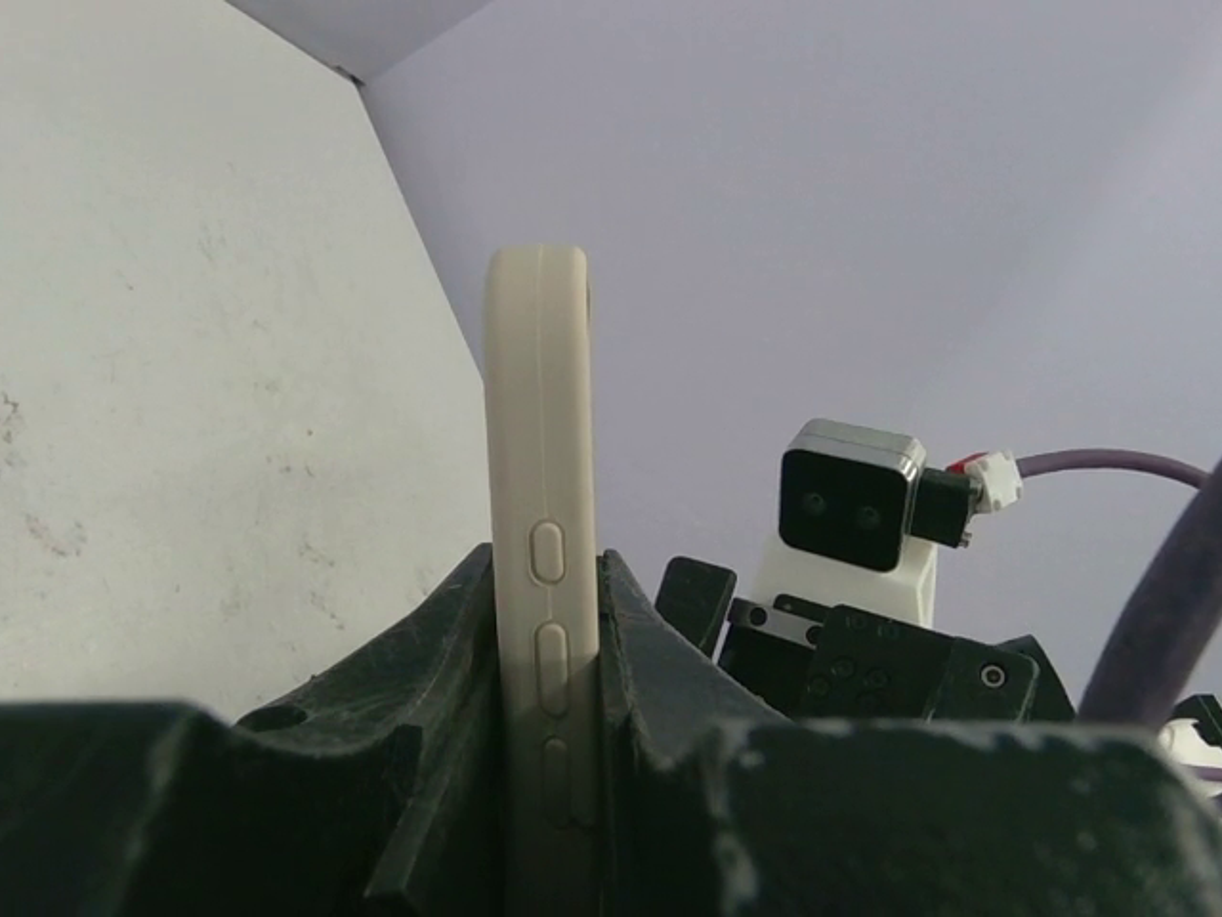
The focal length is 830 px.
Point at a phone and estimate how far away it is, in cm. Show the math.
Pixel: (535, 306)
Opposite edges: (494, 582), (596, 579)
Size in the image = sqrt((596 - 494)^2 + (582 - 579)^2) = 102 px
Actual size ≈ 1.2 cm
Distance from the camera = focal length * actual size / size in the image = 830 * 1.2 / 102 = 9.8 cm
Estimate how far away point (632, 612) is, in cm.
10.9
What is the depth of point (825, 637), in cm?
25.6
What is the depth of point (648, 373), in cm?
82.2
